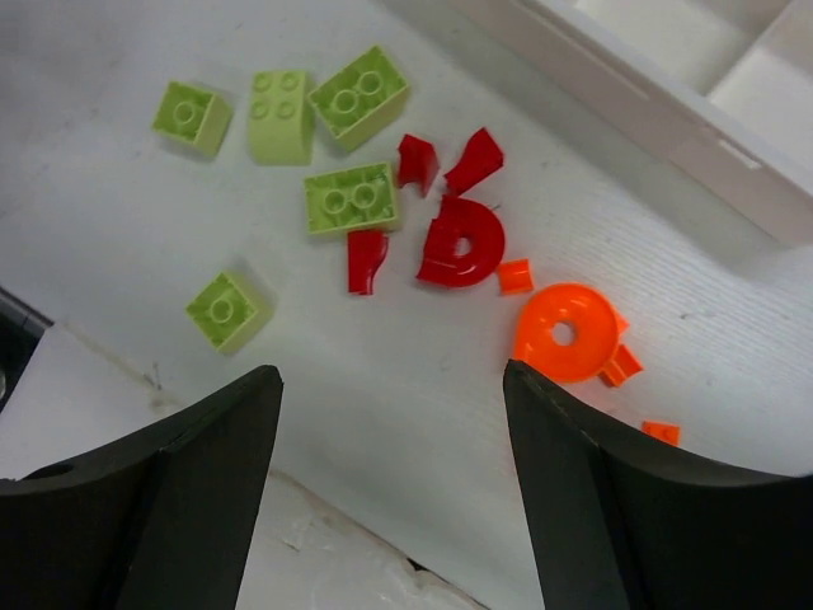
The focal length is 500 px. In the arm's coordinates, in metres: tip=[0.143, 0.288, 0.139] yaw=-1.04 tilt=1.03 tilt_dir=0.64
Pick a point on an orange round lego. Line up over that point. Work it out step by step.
Orange round lego: pixel (577, 305)
Where the gripper would land: (440, 376)
Gap right in the picture ≈ 0.069 m
Gap up in the picture ≈ 0.033 m
Picture right, in the arm's axes = (cos(yaw), sin(yaw)) = (cos(-1.04), sin(-1.04)) = (0.506, -0.862)
Picture up, in the arm's axes = (-sin(yaw), cos(yaw)) = (0.862, 0.506)
Move = gap right × picture right + gap up × picture up = 0.069 × (0.506, -0.862) + 0.033 × (0.862, 0.506) = (0.063, -0.043) m
Goal = tip + move = (0.143, 0.288) + (0.063, -0.043) = (0.206, 0.245) m
Distance to move = √(0.063² + (-0.043)²) = 0.076 m
Lined up already (within 0.02 m)? 0.076 ≥ 0.02, so no
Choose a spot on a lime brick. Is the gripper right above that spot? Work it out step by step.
Lime brick: pixel (365, 95)
Where the gripper would land: (440, 376)
Gap right in the picture ≈ -0.033 m
Gap up in the picture ≈ 0.147 m
Picture right, in the arm's axes = (cos(yaw), sin(yaw)) = (cos(-1.04), sin(-1.04)) = (0.506, -0.862)
Picture up, in the arm's axes = (-sin(yaw), cos(yaw)) = (0.862, 0.506)
Move = gap right × picture right + gap up × picture up = -0.033 × (0.506, -0.862) + 0.147 × (0.862, 0.506) = (0.110, 0.103) m
Goal = tip + move = (0.143, 0.288) + (0.110, 0.103) = (0.253, 0.391) m
Distance to move = √(0.110² + 0.103²) = 0.151 m
Lined up (within 0.02 m)? 0.151 ≥ 0.02, so no
